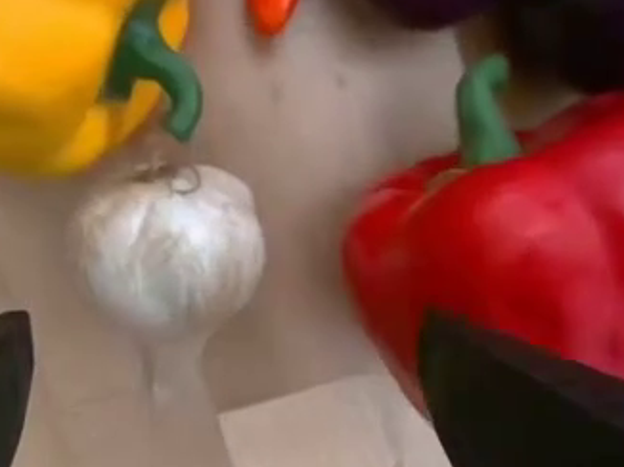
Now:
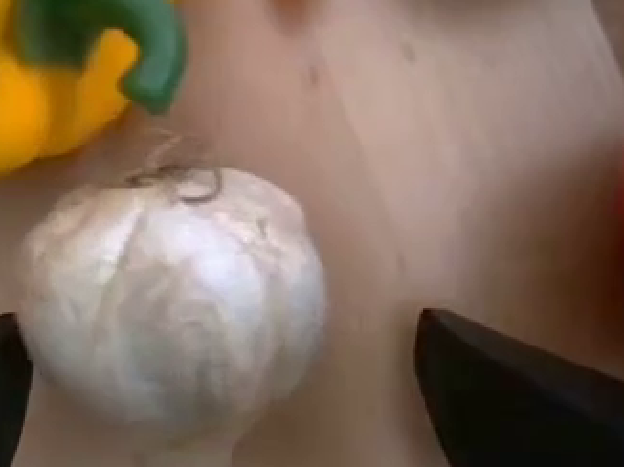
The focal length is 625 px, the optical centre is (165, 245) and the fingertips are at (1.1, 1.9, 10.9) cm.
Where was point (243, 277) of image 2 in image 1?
[215, 240]
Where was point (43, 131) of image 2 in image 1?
[102, 146]
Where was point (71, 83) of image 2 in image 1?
[120, 110]
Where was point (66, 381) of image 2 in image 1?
[107, 305]
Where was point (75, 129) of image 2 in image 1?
[117, 140]
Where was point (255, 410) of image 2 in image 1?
[222, 317]
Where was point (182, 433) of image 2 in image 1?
[175, 333]
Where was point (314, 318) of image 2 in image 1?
[258, 260]
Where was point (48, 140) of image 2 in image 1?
[104, 151]
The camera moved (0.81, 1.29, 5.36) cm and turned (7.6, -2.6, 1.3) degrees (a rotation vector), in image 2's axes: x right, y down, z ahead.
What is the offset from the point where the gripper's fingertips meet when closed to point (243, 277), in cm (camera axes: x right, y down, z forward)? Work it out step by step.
Match in image 1: (215, 240)
Lens distortion: small
With the camera's turn undone = (215, 240) rotated by (-7.6, 2.6, -1.3) degrees = (245, 322)
Disparity in y = 322 - 277 = 45 px
Pixels from centre = 322 - 245 = 77 px
Depth = (focal length · move down - pixels from centre · move ahead) / disparity = (625 · 1.29 - 77 · 5.36) / 45 = (806.25 - 412.72) / 45 = 393.53 / 45 = 8.7 cm
Right of the camera = (x - centre x) · depth / focal length = (243 - 165) · 8.7 / 625 = 1.1 cm
Down from the camera = (y - centre y) · depth / focal length = (277 - 245) · 8.7 / 625 = 0.4 cm
From the fingertips = (right, down, depth) - fingertips = (1.1, 0.4, 8.7) - (1.1, 1.9, 10.9) = (0.0, -1.5, -2.2) cm
Between the fingers? no
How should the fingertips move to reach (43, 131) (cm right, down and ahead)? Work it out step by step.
Match in image 1: (102, 146)
Lens distortion: small
With the camera's turn undone = (102, 146) rotated by (-7.6, 2.6, -1.3) degrees = (130, 231)
Disparity in y = 231 - 131 = 100 px
Pixels from centre = 231 - 245 = -14 px
Depth = (focal length · move down - pixels from centre · move ahead) / disparity = (625 · 1.29 - (-14) · 5.36) / 100 = (806.25 - (-75.04)) / 100 = 881.29 / 100 = 8.8 cm
Right of the camera = (x - centre x) · depth / focal length = (43 - 165) · 8.8 / 625 = -1.7 cm
Down from the camera = (y - centre y) · depth / focal length = (131 - 245) · 8.8 / 625 = -1.6 cm
From the fingertips = (right, down, depth) - fingertips = (-1.7, -1.6, 8.8) - (1.1, 1.9, 10.9) = (-2.8, -3.5, -2.1) cm
Between the fingers? no
